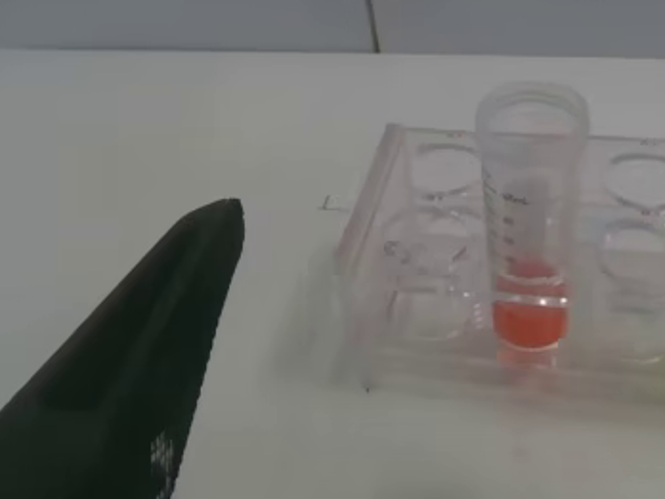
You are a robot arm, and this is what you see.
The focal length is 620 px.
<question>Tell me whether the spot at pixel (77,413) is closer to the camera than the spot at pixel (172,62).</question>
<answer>Yep.</answer>
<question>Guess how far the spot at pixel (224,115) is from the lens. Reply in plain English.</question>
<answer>Looks like 0.408m.</answer>
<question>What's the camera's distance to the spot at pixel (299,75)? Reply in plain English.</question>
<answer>Approximately 0.423m.</answer>
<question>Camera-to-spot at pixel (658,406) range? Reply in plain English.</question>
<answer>Roughly 0.217m.</answer>
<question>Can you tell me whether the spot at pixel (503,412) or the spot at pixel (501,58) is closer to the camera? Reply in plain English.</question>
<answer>Pretty sure it's the spot at pixel (503,412).</answer>
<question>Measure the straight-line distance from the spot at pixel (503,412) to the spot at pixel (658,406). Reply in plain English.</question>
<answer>roughly 0.058m</answer>
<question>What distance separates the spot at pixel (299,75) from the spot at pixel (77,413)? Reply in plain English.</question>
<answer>Roughly 0.370m in a straight line.</answer>
